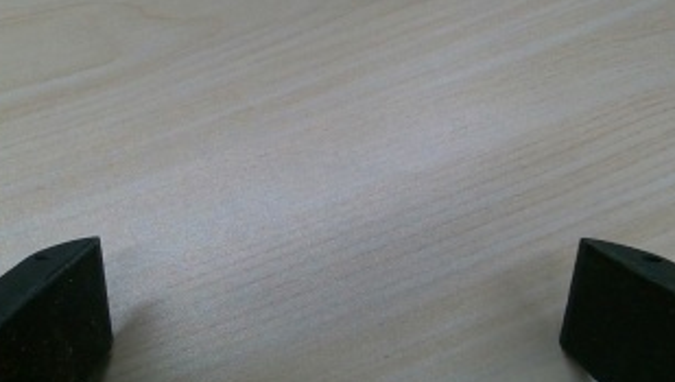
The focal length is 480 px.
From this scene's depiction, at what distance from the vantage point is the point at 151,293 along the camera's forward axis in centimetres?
12.4

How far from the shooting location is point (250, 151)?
15.0 centimetres

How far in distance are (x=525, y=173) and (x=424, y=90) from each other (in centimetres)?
4.3

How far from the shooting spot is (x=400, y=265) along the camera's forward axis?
13.5 centimetres

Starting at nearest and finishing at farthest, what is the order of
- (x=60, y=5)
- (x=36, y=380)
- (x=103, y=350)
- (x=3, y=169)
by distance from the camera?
(x=36, y=380), (x=103, y=350), (x=3, y=169), (x=60, y=5)

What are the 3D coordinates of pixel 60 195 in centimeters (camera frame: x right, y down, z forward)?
(-8.5, 0.1, 13.7)

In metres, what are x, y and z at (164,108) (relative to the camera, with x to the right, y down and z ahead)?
(-0.058, -0.028, 0.157)

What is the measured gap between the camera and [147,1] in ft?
0.60

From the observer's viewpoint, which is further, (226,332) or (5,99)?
(5,99)

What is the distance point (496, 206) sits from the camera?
14.7cm

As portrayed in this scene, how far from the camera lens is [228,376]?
0.12 meters

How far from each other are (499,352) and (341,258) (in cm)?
4.7

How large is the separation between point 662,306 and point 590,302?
0.02 meters

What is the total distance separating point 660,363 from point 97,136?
0.15 meters

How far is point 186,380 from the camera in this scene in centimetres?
11.4

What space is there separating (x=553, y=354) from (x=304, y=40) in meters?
0.13

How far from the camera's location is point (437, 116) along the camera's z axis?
163 mm

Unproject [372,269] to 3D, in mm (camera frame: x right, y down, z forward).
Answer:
(9, 22, 133)

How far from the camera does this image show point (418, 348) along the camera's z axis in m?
0.12

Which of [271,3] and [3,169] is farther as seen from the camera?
[271,3]

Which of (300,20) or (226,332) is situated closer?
(226,332)

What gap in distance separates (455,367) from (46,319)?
0.312 feet

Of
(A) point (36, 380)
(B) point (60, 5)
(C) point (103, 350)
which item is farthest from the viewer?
(B) point (60, 5)
